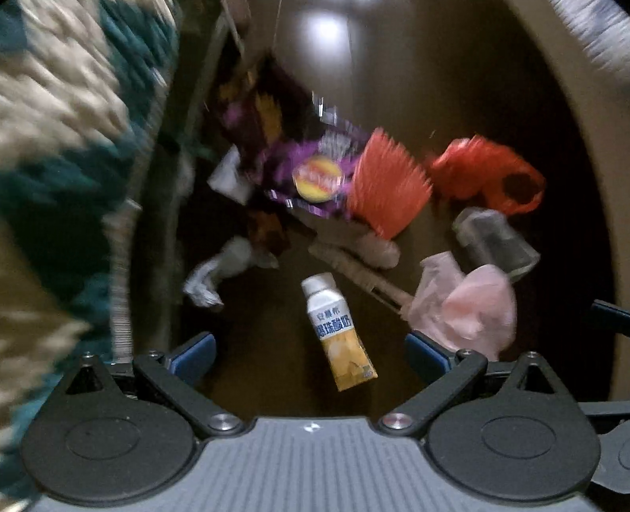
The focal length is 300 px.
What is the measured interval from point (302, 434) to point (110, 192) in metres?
0.191

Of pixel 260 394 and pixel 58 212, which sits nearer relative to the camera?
pixel 58 212

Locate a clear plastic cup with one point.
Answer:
(493,241)

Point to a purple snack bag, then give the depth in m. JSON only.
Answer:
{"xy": [306, 173], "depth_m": 0.327}

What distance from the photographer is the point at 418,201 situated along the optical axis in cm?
31.0

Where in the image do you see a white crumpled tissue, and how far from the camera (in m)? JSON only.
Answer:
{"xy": [219, 273], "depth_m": 0.352}

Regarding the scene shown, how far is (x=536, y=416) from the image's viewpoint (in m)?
0.049

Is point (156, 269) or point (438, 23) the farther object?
point (438, 23)

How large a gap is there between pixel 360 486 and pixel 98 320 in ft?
0.630

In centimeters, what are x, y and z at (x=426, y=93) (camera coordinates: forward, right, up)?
(42.9, 19.0, 27.8)

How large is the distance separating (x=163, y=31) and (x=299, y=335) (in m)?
0.373

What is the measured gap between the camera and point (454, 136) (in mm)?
412

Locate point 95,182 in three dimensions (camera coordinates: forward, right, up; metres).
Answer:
(0.144, -0.135, 0.047)

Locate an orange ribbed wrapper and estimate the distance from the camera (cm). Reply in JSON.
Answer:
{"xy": [385, 189], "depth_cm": 29.4}

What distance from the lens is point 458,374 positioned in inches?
3.09

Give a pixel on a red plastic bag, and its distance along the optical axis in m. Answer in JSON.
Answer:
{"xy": [488, 178], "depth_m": 0.349}

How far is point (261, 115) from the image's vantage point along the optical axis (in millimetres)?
307

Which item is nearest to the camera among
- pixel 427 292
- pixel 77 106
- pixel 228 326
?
pixel 77 106

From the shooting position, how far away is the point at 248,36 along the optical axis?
46.3 cm

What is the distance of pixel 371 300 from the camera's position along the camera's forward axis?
36.6 centimetres

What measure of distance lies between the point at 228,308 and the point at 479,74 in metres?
0.613

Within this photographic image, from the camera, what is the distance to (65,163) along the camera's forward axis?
0.112 metres
